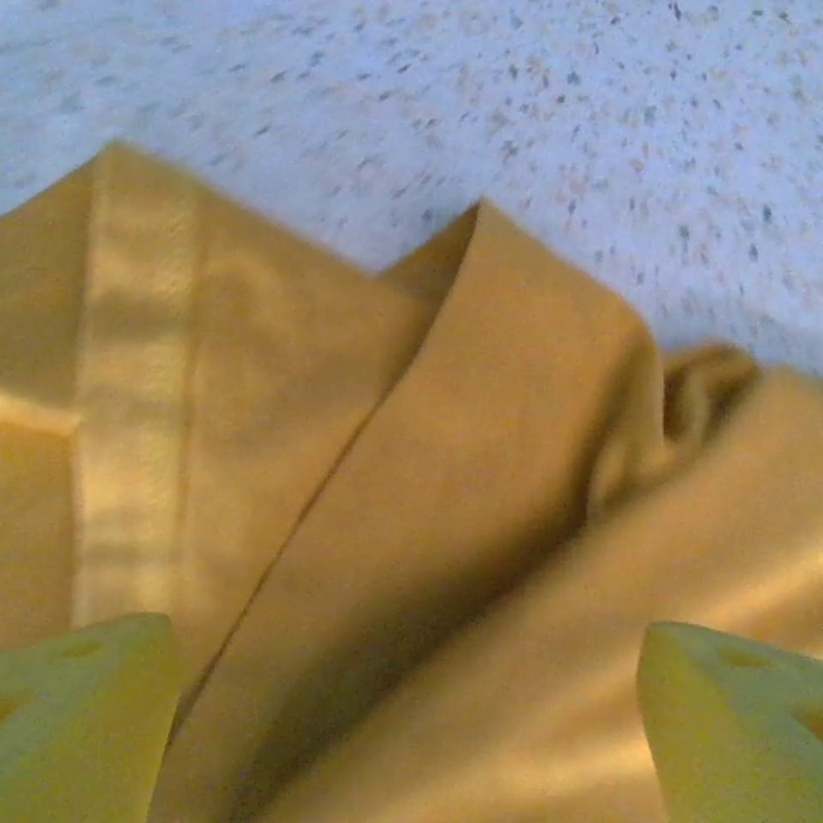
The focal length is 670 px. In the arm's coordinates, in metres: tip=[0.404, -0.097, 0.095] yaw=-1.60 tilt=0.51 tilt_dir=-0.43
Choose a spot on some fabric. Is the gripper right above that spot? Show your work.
Fabric: at (410, 498)
Going straight down, the gripper lands at: (348, 551)
Gap right in the picture ≈ 0.016 m
Gap up in the picture ≈ 0.012 m
Picture right, in the arm's axes = (cos(yaw), sin(yaw)) = (cos(-1.60), sin(-1.60)) = (-0.029, -1.000)
Picture up, in the arm's axes = (-sin(yaw), cos(yaw)) = (1.000, -0.029)
Move = gap right × picture right + gap up × picture up = 0.016 × (-0.029, -1.000) + 0.012 × (1.000, -0.029) = (0.012, -0.016) m
Goal = tip + move = (0.404, -0.097) + (0.012, -0.016) = (0.416, -0.113) m
Length of the move = √(0.012² + (-0.016)²) = 0.02000 m
Lined up (within 0.02 m)? 0.02000 ≥ 0.02, so no
